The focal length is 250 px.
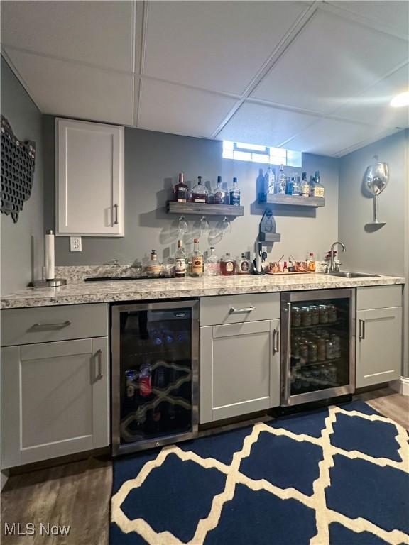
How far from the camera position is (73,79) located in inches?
59.1

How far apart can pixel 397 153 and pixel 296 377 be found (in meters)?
2.11

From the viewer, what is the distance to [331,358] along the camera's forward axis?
6.83 ft

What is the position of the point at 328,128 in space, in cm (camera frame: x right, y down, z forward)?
(104, -122, 214)

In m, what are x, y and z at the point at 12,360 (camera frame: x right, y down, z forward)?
(-0.95, 0.43, 1.25)

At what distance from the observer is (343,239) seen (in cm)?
275

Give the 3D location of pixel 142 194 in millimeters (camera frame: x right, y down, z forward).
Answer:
(-530, -663, 2162)

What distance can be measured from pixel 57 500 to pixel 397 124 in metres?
3.35

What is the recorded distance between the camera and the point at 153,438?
4.97 feet

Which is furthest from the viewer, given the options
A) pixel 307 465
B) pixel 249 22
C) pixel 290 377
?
pixel 290 377

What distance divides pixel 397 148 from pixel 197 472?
289cm

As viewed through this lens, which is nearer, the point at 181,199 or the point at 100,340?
the point at 100,340

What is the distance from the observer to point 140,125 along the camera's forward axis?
6.79 feet

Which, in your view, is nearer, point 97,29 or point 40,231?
point 97,29

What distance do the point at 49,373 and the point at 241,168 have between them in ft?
7.29

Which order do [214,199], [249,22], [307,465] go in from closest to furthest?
[249,22] → [307,465] → [214,199]

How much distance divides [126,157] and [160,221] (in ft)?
1.91

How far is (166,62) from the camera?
1.37 metres

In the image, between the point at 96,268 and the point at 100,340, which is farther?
the point at 96,268

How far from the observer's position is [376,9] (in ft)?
3.63

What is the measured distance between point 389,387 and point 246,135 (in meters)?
2.57

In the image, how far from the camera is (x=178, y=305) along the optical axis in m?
1.52

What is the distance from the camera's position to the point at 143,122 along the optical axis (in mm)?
2012
